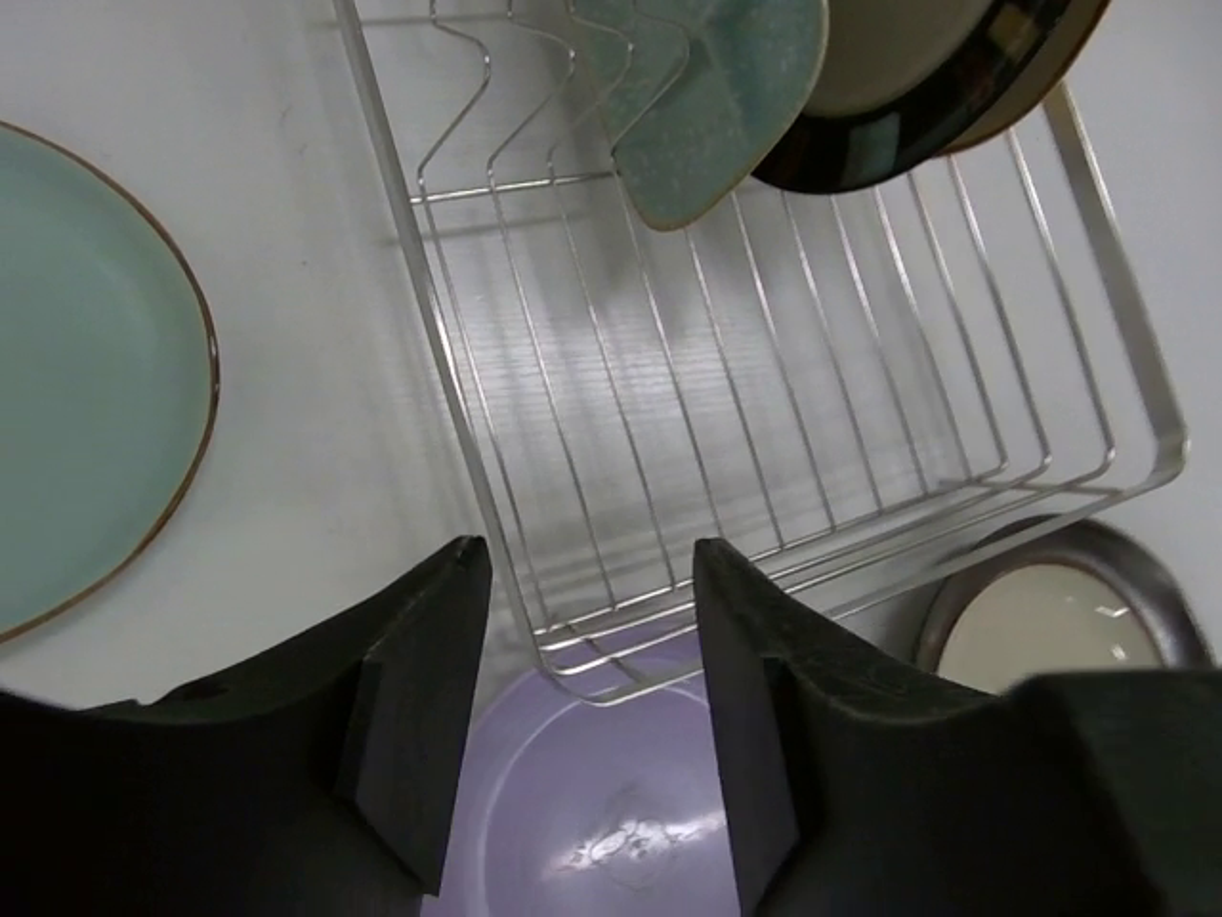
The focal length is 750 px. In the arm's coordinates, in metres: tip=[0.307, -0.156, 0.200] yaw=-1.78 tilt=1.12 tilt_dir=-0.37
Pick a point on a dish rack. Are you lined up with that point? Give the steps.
Dish rack: at (842, 386)
Spot straight below the gripper: (467, 589)
Gap right in the image ≈ 0.195 m
Gap up in the image ≈ 0.109 m
Image right, in the arm's axes = (cos(yaw), sin(yaw)) = (cos(-1.78), sin(-1.78)) = (-0.208, -0.978)
Image up, in the arm's axes = (-sin(yaw), cos(yaw)) = (0.978, -0.208)
Move = gap right · image right + gap up · image up = 0.195 · (-0.208, -0.978) + 0.109 · (0.978, -0.208) = (0.066, -0.213) m
Target = tip + move = (0.307, -0.156) + (0.066, -0.213) = (0.373, -0.369) m
Length of the move = √(0.066² + (-0.213)²) = 0.223 m
Lined up (within 0.02 m)? 0.223 ≥ 0.02, so no
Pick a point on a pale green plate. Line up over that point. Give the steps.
Pale green plate: at (107, 344)
Spot straight below the gripper: (467, 589)
Gap right in the image ≈ -0.143 m
Gap up in the image ≈ 0.091 m
Image right, in the arm's axes = (cos(yaw), sin(yaw)) = (cos(-1.78), sin(-1.78)) = (-0.208, -0.978)
Image up, in the arm's axes = (-sin(yaw), cos(yaw)) = (0.978, -0.208)
Move = gap right · image right + gap up · image up = -0.143 · (-0.208, -0.978) + 0.091 · (0.978, -0.208) = (0.119, 0.121) m
Target = tip + move = (0.307, -0.156) + (0.119, 0.121) = (0.426, -0.035) m
Length of the move = √(0.119² + 0.121²) = 0.170 m
Lined up already (within 0.02 m)? 0.170 ≥ 0.02, so no
